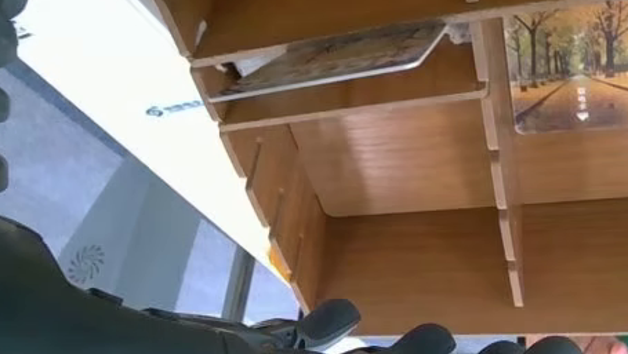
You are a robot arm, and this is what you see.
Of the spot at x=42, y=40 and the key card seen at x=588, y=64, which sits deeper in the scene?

spot at x=42, y=40

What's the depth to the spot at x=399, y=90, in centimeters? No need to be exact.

20

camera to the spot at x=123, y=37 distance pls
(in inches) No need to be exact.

12

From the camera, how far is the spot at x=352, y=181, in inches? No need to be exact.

11

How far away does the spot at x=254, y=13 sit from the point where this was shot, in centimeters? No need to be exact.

22

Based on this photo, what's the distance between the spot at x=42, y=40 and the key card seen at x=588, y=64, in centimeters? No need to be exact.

25

